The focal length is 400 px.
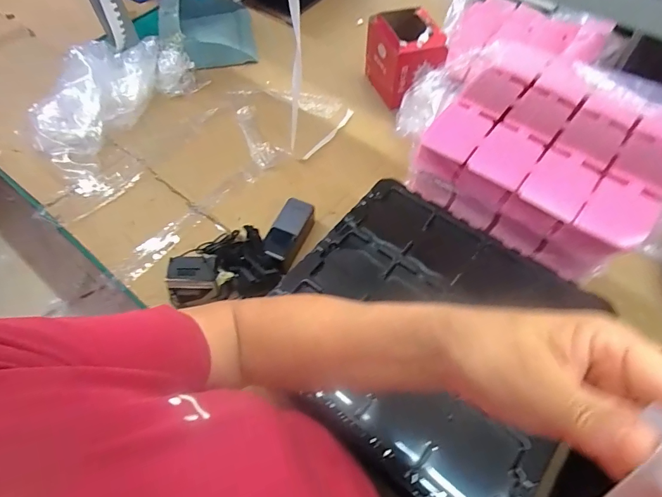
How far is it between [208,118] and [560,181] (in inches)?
28.50

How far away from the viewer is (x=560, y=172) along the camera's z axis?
567mm

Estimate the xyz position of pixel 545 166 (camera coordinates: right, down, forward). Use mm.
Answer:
(304, -116, 573)

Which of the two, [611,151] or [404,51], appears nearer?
[611,151]

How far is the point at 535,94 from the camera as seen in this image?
0.64 metres

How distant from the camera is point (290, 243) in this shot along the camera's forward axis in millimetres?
706

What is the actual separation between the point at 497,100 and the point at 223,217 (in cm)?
52.2

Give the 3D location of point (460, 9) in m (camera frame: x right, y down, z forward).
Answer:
(0.319, -0.588, 0.994)

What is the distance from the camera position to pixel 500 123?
616mm

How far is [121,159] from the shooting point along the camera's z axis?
2.789 ft

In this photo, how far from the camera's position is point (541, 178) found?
56.5cm

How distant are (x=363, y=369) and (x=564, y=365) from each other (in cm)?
13.5

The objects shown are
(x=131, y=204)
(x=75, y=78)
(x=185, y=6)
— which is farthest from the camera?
(x=185, y=6)

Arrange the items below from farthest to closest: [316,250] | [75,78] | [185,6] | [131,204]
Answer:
[185,6], [75,78], [131,204], [316,250]

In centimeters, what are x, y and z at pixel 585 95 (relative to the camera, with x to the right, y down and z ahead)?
(40.0, -24.1, 63.7)

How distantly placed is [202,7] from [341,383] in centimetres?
118.4

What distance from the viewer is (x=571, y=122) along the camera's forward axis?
612 millimetres

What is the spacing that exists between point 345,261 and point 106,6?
84.7 cm

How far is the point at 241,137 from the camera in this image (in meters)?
0.89

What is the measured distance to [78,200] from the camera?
0.79 m

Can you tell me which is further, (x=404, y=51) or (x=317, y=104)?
(x=317, y=104)

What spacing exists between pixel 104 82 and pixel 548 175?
926 mm
